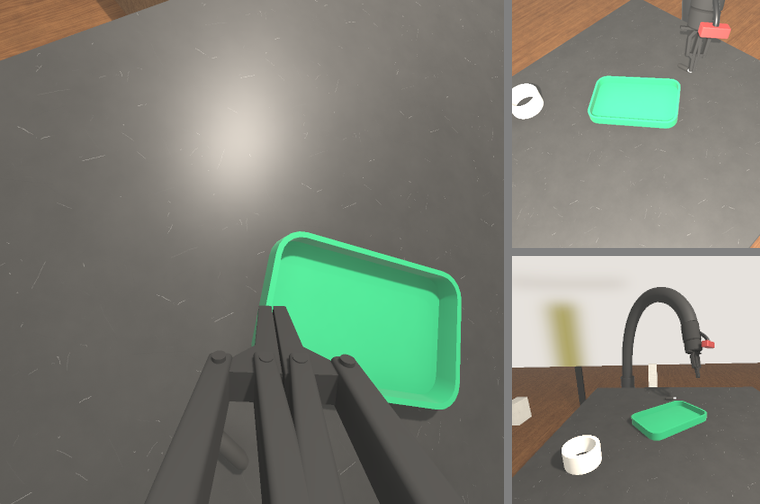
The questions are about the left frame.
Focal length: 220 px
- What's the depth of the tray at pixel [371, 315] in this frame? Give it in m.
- Approximately 0.276 m.
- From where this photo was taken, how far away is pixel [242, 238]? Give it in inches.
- Depth: 10.1 in.
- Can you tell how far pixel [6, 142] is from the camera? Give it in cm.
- Pixel [6, 142] sits about 21.6 cm away.
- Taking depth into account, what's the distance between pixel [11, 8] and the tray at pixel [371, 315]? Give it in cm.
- Roughly 177.7 cm.
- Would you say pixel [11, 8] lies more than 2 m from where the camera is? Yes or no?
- no
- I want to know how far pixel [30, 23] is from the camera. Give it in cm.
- The depth is 96.3 cm.
